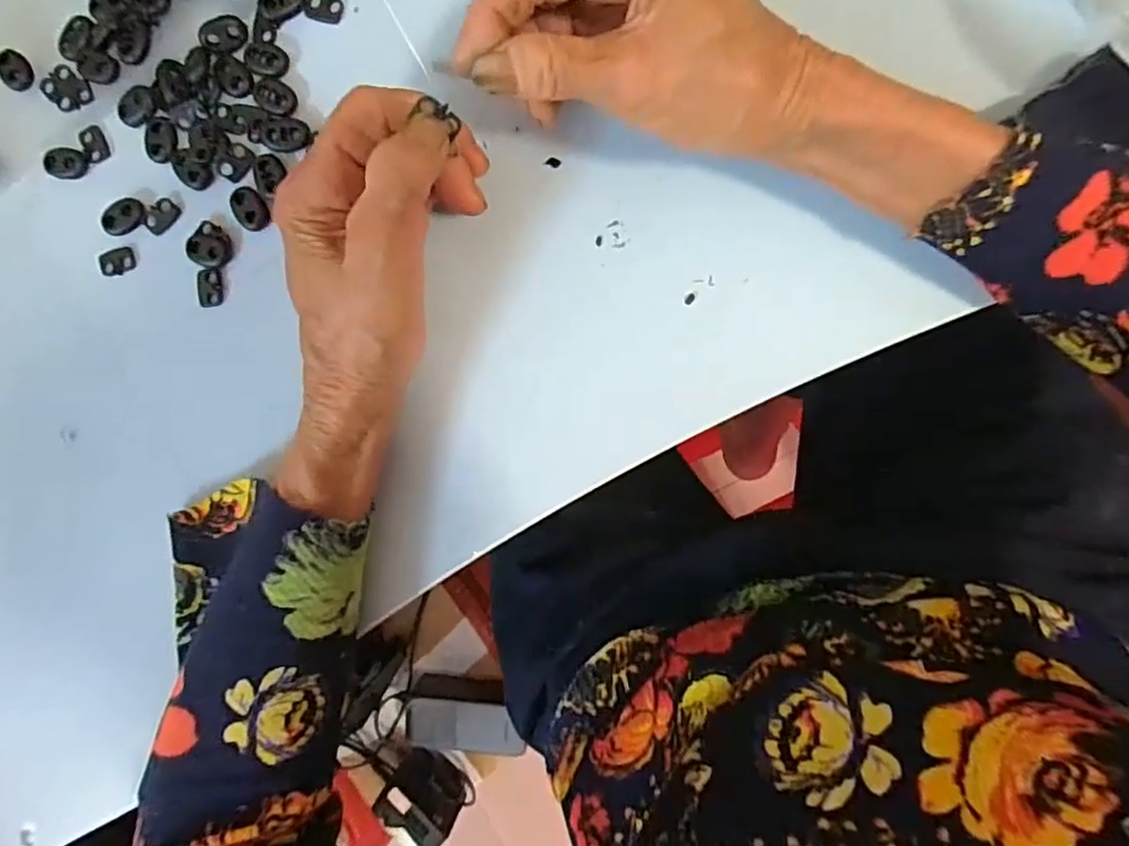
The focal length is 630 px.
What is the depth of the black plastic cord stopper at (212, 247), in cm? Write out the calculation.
Endpoints: (185, 244), (234, 244)
Physical size ≈ 2.3 cm
Size in the image = 234 - 185 = 49 px
Depth = focal length · physical size / size in the image = 630 · 2.3 / 49 = 29.6 cm
